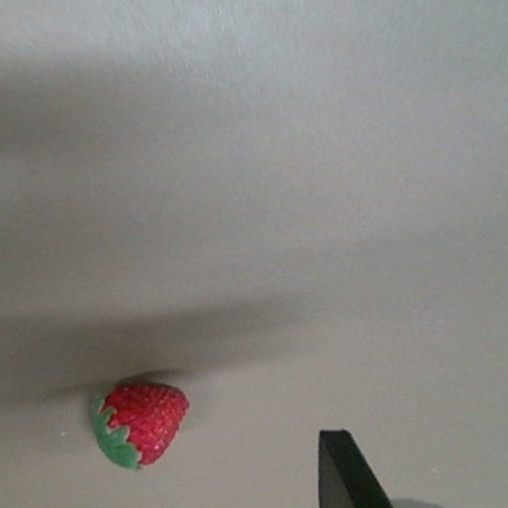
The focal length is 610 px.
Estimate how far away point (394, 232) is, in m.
0.250
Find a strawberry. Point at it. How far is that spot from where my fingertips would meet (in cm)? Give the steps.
Where the fingertips would meet: at (142, 452), depth ≈ 16.4 cm
Strawberry: at (135, 424), depth ≈ 23.3 cm
Forward = object depth - fingertip depth = 23.3 - 16.4 = 6.9 cm
Right of the fingertips ≈ -0.7 cm
Down from the fingertips ≈ 1.4 cm
Total distance = sqrt(forward^2 + right^2 + down^2) = sqrt(6.9^2 + (-0.7)^2 + 1.4^2) = 7.1 cm
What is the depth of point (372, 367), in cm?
26.6
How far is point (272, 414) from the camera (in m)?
0.265
